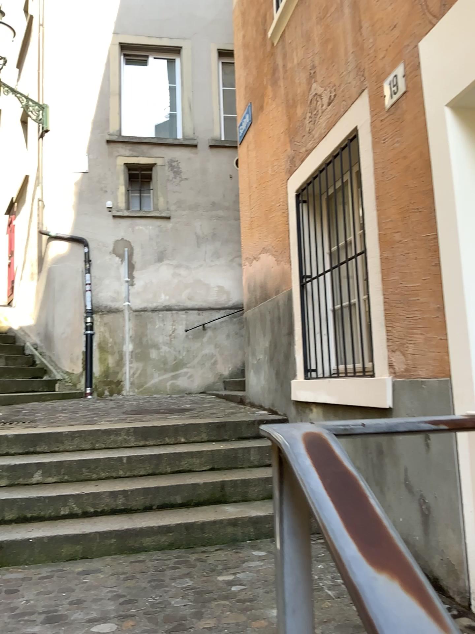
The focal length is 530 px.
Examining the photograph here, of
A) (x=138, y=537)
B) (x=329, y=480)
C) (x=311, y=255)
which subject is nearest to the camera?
(x=329, y=480)

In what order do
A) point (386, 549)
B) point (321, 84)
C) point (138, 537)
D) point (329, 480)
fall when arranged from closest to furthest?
point (386, 549)
point (329, 480)
point (138, 537)
point (321, 84)

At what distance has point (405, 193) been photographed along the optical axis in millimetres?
2504

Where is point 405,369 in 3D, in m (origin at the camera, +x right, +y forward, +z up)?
(0.80, 2.53, -0.26)

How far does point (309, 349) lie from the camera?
12.8ft

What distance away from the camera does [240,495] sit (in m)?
3.42

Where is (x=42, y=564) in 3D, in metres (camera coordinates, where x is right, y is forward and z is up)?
(-1.02, 2.76, -1.30)

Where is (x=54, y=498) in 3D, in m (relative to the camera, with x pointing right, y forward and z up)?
(-1.12, 3.23, -1.11)

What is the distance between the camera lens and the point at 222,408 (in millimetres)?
4375

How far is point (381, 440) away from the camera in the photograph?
2836 mm

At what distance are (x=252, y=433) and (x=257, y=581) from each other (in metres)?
1.70

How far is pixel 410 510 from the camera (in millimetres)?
2496

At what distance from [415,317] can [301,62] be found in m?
2.37

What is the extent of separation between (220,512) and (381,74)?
261 centimetres

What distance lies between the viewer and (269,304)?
4648 millimetres

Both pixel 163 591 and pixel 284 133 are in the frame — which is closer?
pixel 163 591

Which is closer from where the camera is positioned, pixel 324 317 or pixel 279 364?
pixel 324 317

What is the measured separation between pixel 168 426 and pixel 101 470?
24.3 inches

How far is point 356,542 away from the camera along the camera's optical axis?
0.39 meters

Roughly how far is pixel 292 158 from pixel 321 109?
1.83 ft

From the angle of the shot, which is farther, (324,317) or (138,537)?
(324,317)

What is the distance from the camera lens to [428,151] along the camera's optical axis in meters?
2.31

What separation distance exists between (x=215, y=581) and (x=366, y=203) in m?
2.09
